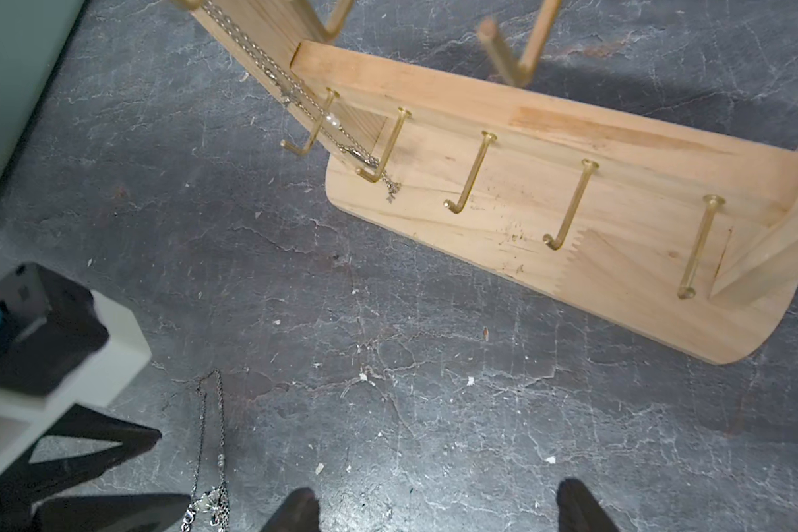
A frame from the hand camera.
(1) If someone blew on the wooden stand @ (671,227) from the side facing the middle of the photo, which way would it drift in the image, right or left?
Solution: Right.
(2) For a person standing where the camera is and facing the same way, which hand, right or left, is nearer to the peg @ (587,163)?
Solution: Right.
(3) Would panning the wrist camera slightly right bring the wooden stand @ (671,227) nearer the image centre?
Solution: Yes.
(4) After spinning the image a half circle, would the peg @ (587,163) lie right or left of centre?
Solution: Left.
